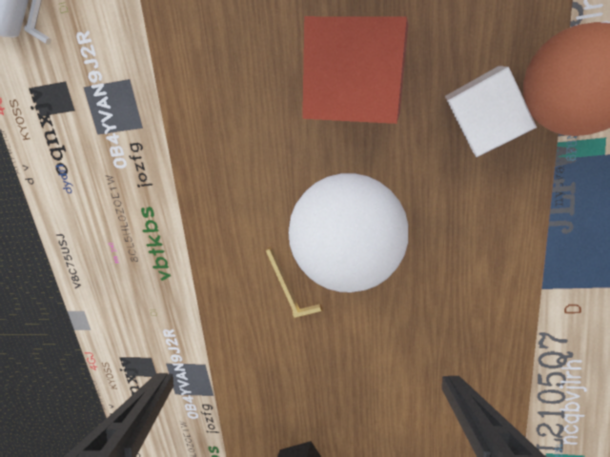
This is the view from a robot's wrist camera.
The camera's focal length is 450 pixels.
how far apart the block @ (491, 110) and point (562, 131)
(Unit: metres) 0.028 metres
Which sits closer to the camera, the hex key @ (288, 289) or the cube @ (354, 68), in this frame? the cube
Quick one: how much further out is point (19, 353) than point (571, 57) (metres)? 1.241 metres
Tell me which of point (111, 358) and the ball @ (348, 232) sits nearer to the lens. the ball @ (348, 232)
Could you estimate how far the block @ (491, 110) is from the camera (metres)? 0.186 metres
